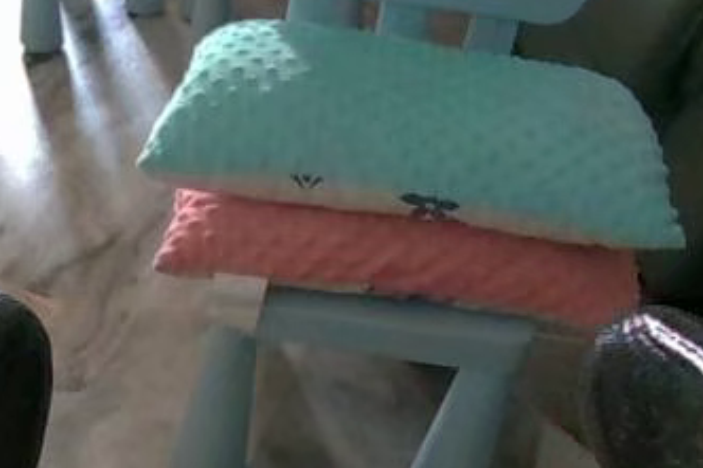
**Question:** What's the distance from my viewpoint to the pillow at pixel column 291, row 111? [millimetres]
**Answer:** Looks like 736 millimetres.

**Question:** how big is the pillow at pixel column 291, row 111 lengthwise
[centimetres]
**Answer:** Maybe 42.9 centimetres.

